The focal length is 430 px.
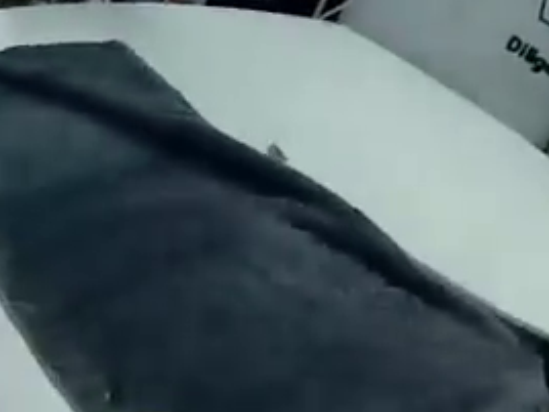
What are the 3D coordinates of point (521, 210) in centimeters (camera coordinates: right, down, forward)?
(38.1, 0.5, 59.4)

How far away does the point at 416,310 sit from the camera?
1.074ft

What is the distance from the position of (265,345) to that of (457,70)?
2706mm

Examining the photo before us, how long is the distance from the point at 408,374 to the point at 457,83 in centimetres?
266.9

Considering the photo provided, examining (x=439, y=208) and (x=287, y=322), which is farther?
(x=439, y=208)

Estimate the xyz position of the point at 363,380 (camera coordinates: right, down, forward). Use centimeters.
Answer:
(5.3, 11.3, 26.0)

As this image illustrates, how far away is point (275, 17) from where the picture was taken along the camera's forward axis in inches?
41.26

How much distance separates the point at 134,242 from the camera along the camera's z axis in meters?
0.302

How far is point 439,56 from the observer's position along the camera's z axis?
2.540 metres

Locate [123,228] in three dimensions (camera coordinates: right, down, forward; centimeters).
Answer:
(-11.4, 1.5, 31.0)

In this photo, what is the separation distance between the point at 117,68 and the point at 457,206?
1.563ft

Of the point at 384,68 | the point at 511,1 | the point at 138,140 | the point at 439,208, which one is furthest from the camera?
the point at 511,1

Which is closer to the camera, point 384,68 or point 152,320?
point 152,320

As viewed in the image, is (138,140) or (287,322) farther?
(138,140)

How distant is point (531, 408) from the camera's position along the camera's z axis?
0.265 metres

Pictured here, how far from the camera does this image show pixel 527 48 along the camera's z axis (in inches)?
87.00

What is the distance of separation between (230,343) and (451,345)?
0.171 metres

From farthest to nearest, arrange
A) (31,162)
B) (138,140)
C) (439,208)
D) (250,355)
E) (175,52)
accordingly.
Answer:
(175,52) → (439,208) → (138,140) → (31,162) → (250,355)

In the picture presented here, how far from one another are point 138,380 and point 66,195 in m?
0.164

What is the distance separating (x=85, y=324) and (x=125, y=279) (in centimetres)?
4.6

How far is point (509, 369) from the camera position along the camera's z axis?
11.51 inches

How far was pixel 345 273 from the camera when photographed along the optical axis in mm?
339

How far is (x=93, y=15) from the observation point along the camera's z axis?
2.210ft
